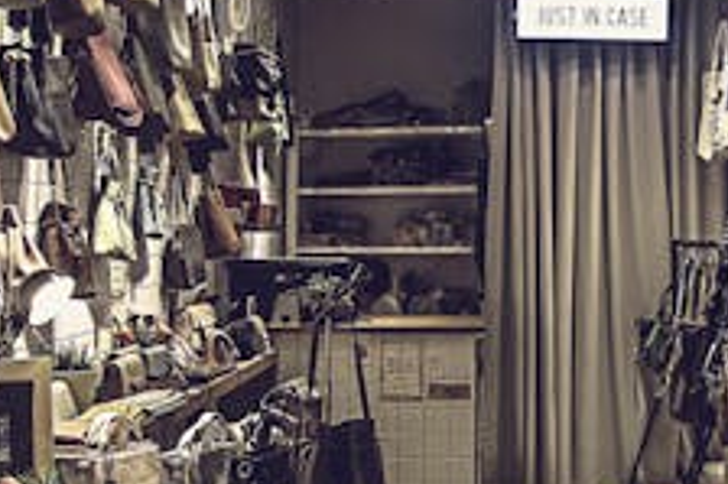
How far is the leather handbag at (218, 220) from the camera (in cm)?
466.0
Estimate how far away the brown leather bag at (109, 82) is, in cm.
322.9
